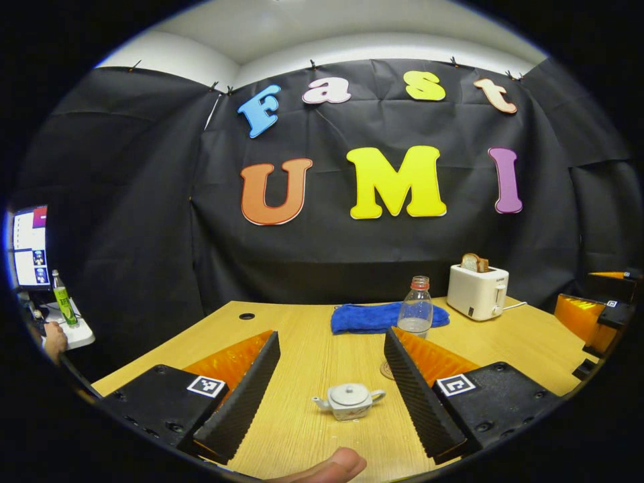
**Question:** Judging by depth only, is the spot at <227, 213> nearer to the viewer than the wooden table near <310, 335>?
A: No B: Yes
**Answer:** A

**Question:** I'm trying to tell which is farther from the camera, the teapot near <348, 400> or the white toaster near <477, 290>.
A: the teapot B: the white toaster
**Answer:** B

**Question:** Which is closer to the camera if you compare the spot at <310, 355> and the blue cloth near <371, 316>?
A: the blue cloth near <371, 316> B: the spot at <310, 355>
**Answer:** B

**Question:** With the spot at <440, 164> as zero, what's the depth of the spot at <239, 102>?
A: 215 mm B: 128 mm
**Answer:** A

